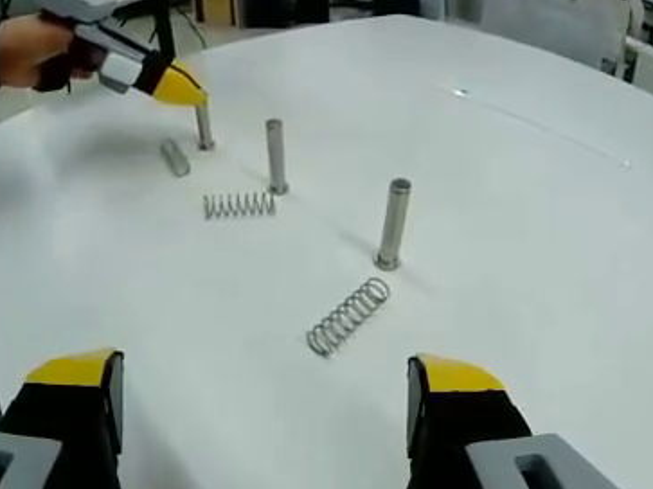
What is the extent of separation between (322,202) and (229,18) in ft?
16.185

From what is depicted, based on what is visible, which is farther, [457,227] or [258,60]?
[258,60]

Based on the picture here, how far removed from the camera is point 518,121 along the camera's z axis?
430 mm

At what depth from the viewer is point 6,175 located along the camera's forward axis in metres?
0.304

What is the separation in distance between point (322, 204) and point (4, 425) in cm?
25.0

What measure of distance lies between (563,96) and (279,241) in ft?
1.907

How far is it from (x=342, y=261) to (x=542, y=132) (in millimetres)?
343

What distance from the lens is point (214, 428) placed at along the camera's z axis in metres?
0.154

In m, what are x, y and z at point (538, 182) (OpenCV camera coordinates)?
(0.205, -0.051, 0.321)

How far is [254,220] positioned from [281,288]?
68mm

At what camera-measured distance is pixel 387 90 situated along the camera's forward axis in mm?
482

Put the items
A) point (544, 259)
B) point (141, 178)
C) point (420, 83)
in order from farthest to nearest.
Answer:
point (420, 83) → point (141, 178) → point (544, 259)

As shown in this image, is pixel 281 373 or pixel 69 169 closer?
pixel 281 373

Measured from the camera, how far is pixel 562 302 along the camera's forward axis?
0.214 m

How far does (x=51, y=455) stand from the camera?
0.168ft

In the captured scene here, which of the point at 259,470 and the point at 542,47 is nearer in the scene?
the point at 259,470

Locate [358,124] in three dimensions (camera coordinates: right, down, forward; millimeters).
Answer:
(37, -127, 394)

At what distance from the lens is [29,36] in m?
0.202

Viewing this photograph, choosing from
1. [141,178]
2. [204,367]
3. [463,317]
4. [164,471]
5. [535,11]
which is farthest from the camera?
[535,11]

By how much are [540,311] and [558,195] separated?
0.497ft

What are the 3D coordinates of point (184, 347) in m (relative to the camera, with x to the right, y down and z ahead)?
(-0.072, 0.056, 0.186)

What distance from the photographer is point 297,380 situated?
178mm

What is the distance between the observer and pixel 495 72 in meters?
0.592
